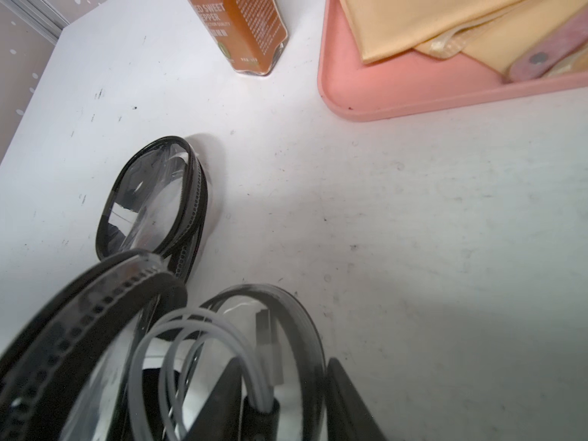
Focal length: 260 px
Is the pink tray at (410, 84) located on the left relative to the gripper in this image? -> No
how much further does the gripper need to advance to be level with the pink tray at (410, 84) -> 0.110m
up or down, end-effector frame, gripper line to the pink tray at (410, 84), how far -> Up 0.090m
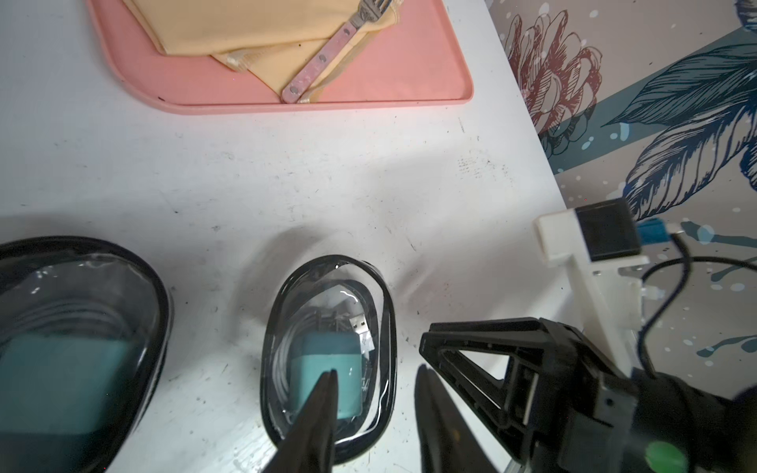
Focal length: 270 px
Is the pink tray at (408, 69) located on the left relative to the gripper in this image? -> No
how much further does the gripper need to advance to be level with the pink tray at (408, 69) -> 0.303m
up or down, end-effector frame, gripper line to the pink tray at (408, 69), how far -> Up 0.106m
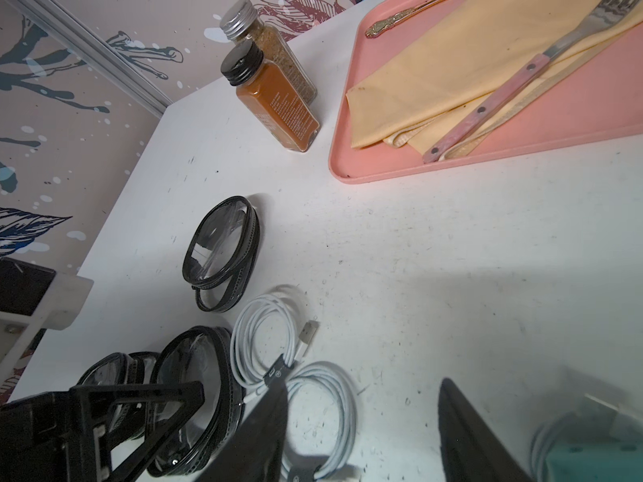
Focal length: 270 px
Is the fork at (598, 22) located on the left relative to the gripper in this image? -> No
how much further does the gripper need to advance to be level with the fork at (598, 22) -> 0.189m
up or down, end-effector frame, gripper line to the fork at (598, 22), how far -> Up 0.133m
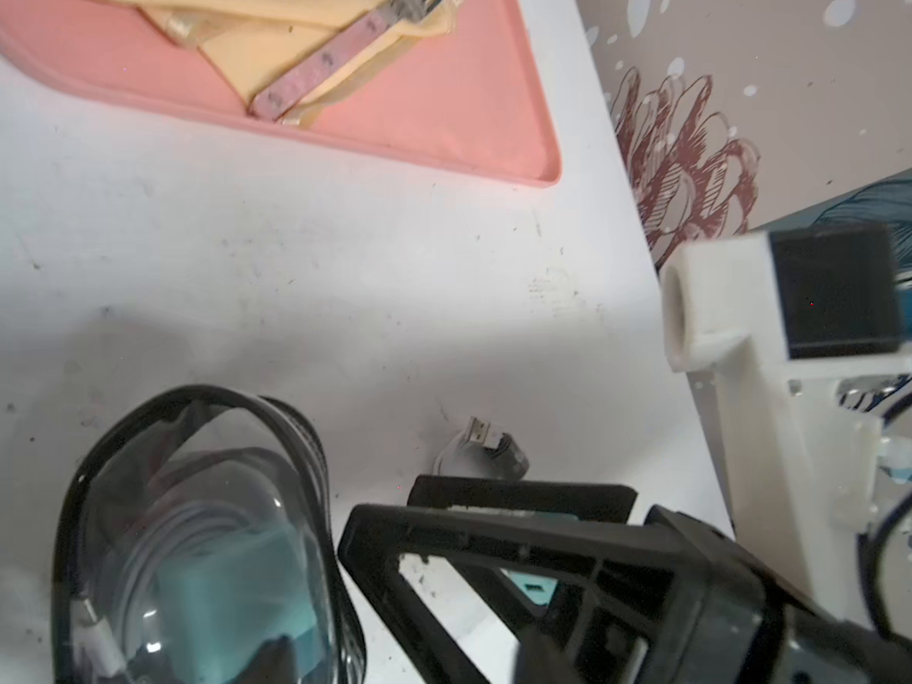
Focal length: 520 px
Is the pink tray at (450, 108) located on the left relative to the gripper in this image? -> No
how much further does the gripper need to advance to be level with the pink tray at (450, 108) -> 0.324m
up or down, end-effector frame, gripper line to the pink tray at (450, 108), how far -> Up 0.075m
